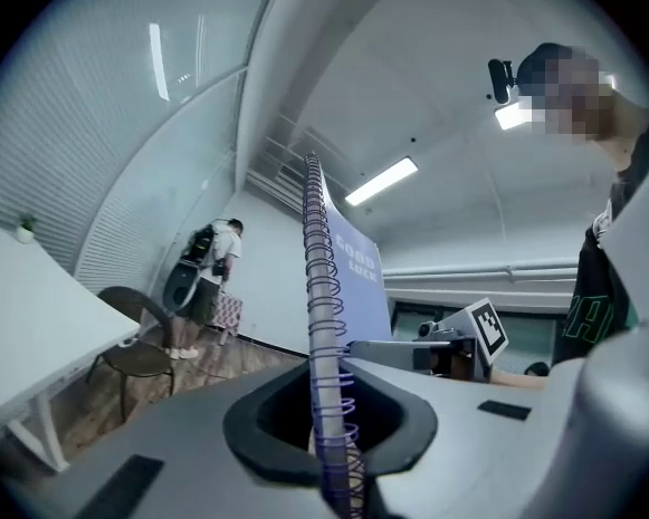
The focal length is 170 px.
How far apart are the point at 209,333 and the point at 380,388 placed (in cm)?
300.6

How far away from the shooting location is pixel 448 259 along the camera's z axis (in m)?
2.24

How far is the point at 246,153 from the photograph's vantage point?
2.05 m

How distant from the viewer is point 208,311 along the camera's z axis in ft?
4.67

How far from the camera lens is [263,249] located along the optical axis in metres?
3.12

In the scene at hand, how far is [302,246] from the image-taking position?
346.0cm

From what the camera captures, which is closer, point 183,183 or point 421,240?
point 183,183

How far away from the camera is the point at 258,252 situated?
3075 millimetres

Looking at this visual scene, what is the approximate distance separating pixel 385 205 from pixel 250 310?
10.367 feet

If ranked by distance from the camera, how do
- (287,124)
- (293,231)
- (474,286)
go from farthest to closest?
(293,231), (287,124), (474,286)

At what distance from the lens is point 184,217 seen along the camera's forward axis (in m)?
1.43

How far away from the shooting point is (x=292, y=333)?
3.11m

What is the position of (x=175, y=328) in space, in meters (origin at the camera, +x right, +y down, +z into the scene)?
(-1.473, 0.661, 1.262)

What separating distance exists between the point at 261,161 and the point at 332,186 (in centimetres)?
140.0

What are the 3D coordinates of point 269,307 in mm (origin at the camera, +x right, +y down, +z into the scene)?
(-1037, 904, 3023)

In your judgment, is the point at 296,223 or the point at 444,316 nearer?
the point at 444,316

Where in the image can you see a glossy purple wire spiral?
(322,308)

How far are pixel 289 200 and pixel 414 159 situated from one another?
219.5cm
